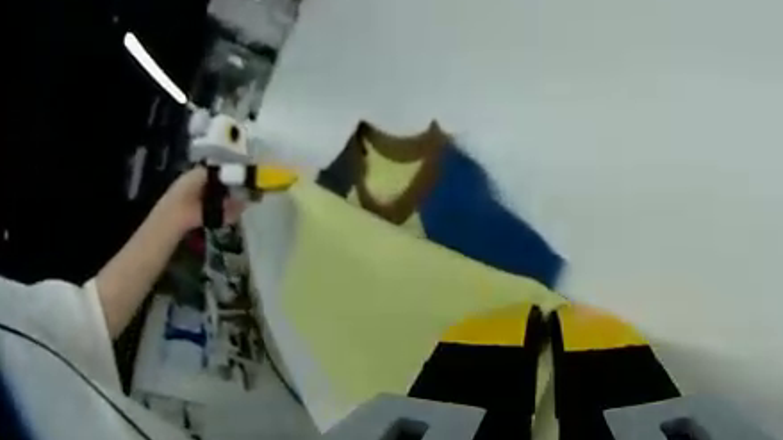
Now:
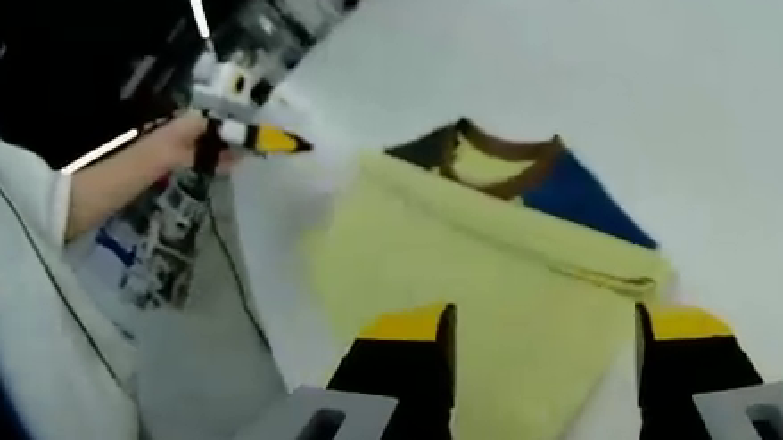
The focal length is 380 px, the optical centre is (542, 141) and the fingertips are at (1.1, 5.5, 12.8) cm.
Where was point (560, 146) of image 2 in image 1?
[441, 135]
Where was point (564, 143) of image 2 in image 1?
[443, 129]
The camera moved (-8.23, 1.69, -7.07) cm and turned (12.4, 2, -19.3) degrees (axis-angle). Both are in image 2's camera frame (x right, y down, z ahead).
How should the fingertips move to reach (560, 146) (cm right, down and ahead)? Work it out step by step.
Match in image 1: (441, 135)
Lens distortion: small
With the camera's turn undone = (441, 135) rotated by (-12.4, -2, 19.3) degrees = (420, 181)
Parallax in x = 420 − 560 = -140 px
Pixels from centre = 420 − 542 = -122 px
Depth = (focal length × move right − pixels from centre × move ahead) / parallax = (380 × (-8.23) − (-122) × (-7.07)) / (-140) = (-3127.4 − 862.54) / (-140) = -3989.94 / (-140) = 28.5 cm
Right of the camera = (x − centre x) × depth / focal length = (560 − 542) × 28.5 / 380 = 1.4 cm
Down from the camera = (y − centre y) × depth / focal length = (146 − 141) × 28.5 / 380 = 0.4 cm
Offset = (right, down, depth) − fingertips = (1.4, 0.4, 28.5) − (1.1, 5.5, 12.8) = (0.3, -5.1, 15.7) cm
Would the fingertips close on that exact spot? no
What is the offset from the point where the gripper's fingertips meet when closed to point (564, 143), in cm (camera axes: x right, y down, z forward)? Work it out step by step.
Match in image 1: (443, 129)
Lens distortion: small
With the camera's turn undone = (443, 129) rotated by (-12.4, -2, 19.3) degrees = (424, 176)
Parallax in x = 424 − 564 = -140 px
Pixels from centre = 424 − 542 = -118 px
Depth = (focal length × move right − pixels from centre × move ahead) / parallax = (380 × (-8.23) − (-118) × (-7.07)) / (-140) = (-3127.4 − 834.26) / (-140) = -3961.66 / (-140) = 28.3 cm
Right of the camera = (x − centre x) × depth / focal length = (564 − 542) × 28.3 / 380 = 1.6 cm
Down from the camera = (y − centre y) × depth / focal length = (143 − 141) × 28.3 / 380 = 0.1 cm
Offset = (right, down, depth) − fingertips = (1.6, 0.1, 28.3) − (1.1, 5.5, 12.8) = (0.5, -5.4, 15.5) cm
Would the fingertips close on that exact spot? no
